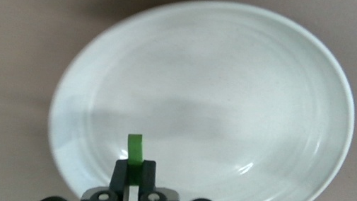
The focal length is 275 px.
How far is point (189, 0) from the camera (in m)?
0.17
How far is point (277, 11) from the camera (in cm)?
16.5
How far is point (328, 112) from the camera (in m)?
0.18
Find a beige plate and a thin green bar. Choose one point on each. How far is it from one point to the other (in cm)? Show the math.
Beige plate: at (210, 90), depth ≈ 18.7 cm
Thin green bar: at (135, 151), depth ≈ 15.2 cm
Offset in the image plane ≈ 5.8 cm
Depth offset = 18.7 − 15.2 = 3.5 cm
Straight-line distance = √(offset in the image plane² + depth offset²) = √(5.8² + 3.5²) = 6.8 cm
